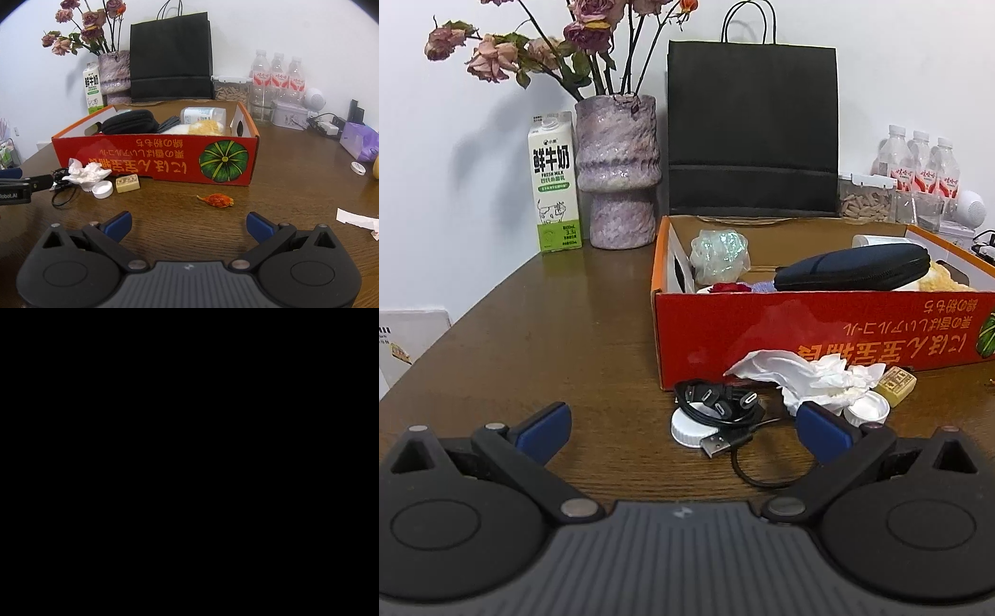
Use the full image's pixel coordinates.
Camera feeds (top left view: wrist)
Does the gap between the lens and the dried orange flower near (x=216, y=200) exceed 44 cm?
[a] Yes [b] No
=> [b] No
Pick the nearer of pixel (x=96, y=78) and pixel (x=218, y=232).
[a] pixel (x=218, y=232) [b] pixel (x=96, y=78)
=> [a] pixel (x=218, y=232)
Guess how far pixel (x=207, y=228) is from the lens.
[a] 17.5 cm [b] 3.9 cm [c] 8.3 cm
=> [a] 17.5 cm
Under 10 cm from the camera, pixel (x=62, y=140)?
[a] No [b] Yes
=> [a] No
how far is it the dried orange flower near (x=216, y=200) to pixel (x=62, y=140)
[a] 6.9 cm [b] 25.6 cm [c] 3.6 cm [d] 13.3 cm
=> [b] 25.6 cm
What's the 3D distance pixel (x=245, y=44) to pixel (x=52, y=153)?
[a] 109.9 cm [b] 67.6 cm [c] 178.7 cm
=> [b] 67.6 cm
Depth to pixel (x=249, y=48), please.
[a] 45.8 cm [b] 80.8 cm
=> [a] 45.8 cm
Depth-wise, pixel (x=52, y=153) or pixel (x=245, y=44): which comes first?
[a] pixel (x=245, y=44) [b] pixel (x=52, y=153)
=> [b] pixel (x=52, y=153)
